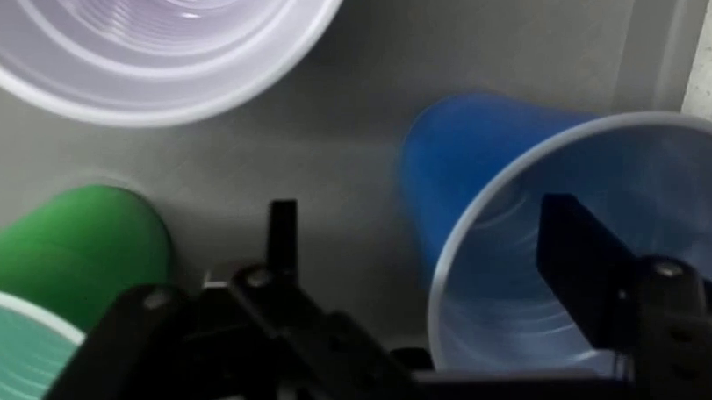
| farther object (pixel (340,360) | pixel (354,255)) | pixel (354,255) |
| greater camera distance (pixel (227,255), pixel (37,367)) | pixel (227,255) |
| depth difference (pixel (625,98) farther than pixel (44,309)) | 12.0 centimeters |
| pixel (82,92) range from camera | 13.2 centimeters |
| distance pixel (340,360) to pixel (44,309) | 8.6 centimeters |
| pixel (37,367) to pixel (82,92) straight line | 14.3 centimeters |
